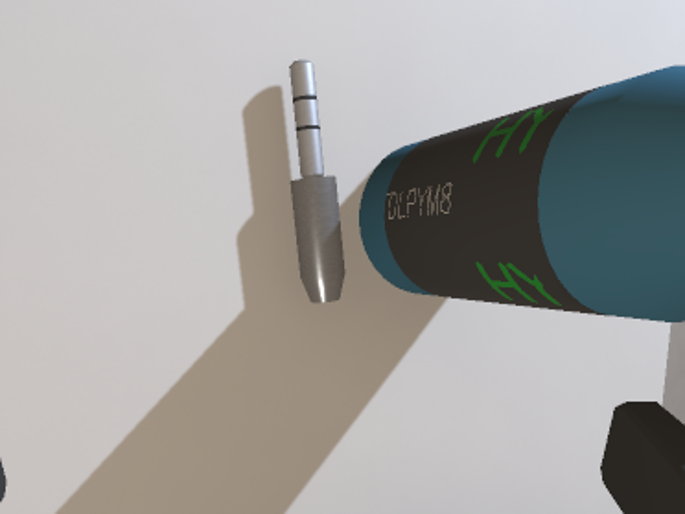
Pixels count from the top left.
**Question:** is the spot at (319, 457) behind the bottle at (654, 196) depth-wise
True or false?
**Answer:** true

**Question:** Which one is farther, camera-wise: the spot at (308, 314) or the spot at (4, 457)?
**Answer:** spot at (308, 314)

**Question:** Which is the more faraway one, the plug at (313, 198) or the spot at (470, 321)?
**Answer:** spot at (470, 321)

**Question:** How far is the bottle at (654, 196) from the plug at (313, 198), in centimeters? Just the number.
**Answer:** 8.5

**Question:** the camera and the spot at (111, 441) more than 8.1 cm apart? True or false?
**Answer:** true

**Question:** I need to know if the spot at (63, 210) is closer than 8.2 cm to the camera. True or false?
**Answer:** false

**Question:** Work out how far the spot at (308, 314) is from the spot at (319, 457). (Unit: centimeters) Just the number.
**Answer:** 4.2

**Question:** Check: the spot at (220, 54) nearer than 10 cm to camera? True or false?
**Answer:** false

